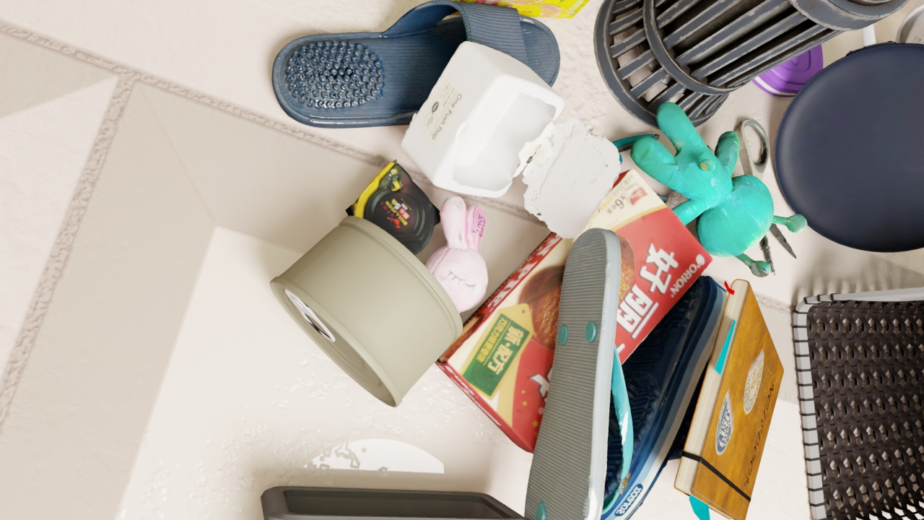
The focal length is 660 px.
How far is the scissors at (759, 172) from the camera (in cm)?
69.1
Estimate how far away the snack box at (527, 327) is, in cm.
57.3
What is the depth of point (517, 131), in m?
0.47
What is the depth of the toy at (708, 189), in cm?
62.7
